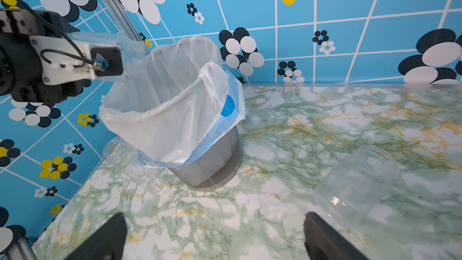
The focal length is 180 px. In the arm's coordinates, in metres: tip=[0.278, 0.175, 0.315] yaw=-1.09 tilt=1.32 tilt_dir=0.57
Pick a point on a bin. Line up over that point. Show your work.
Bin: pixel (210, 168)
Spot straight below the gripper: below the image
Offset right in the image ≈ -0.079 m
Offset up in the image ≈ 0.192 m
Image right, in the arm's axes = (cos(yaw), sin(yaw)) = (cos(-1.09), sin(-1.09)) = (0.462, -0.887)
Image up, in the arm's axes = (-sin(yaw), cos(yaw)) = (0.887, 0.462)
Move = offset right × image right + offset up × image up = -0.079 × (0.462, -0.887) + 0.192 × (0.887, 0.462) = (0.134, 0.159) m
Goal = tip + move = (0.278, 0.175) + (0.134, 0.159) = (0.412, 0.334) m
Length of the move = √(0.134² + 0.159²) = 0.208 m
Already lined up (within 0.02 m)? 0.208 ≥ 0.02, so no
